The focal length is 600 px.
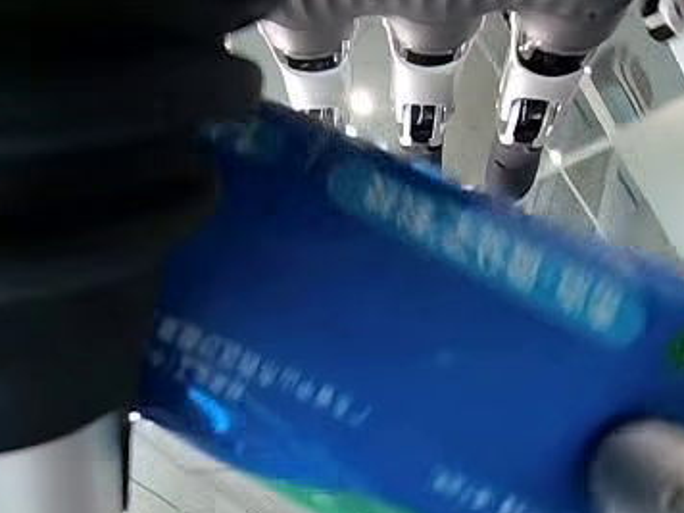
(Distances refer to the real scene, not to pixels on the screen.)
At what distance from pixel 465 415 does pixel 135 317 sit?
84 millimetres

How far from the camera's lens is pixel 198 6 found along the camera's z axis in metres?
0.061

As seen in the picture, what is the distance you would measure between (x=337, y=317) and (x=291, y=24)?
0.080 metres

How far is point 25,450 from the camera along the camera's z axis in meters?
0.063

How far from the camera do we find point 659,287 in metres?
0.132

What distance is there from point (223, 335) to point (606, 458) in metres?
0.086

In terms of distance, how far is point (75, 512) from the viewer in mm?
70

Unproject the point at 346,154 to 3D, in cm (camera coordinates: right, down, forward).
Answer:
(0.1, -2.3, 14.1)

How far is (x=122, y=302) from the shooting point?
2.50 inches

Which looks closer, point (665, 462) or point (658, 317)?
point (665, 462)

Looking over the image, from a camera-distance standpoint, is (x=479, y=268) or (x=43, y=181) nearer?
(x=43, y=181)

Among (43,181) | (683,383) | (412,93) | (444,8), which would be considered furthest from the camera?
(412,93)

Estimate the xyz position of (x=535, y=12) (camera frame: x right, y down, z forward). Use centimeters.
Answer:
(3.2, -4.0, 10.6)

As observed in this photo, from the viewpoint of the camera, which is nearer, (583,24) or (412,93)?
(583,24)

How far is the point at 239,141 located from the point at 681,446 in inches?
4.34

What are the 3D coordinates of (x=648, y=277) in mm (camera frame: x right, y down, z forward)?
(69, 5, 134)

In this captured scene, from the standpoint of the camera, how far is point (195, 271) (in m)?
0.138

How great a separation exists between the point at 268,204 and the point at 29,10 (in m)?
0.090

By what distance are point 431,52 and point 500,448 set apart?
9.7 cm

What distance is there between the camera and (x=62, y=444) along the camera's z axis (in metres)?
0.065

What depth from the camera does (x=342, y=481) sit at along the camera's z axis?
0.130 meters

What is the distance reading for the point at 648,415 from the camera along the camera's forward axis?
12.1cm

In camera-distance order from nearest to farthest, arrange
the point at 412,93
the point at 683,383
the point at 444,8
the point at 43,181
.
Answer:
1. the point at 43,181
2. the point at 444,8
3. the point at 683,383
4. the point at 412,93
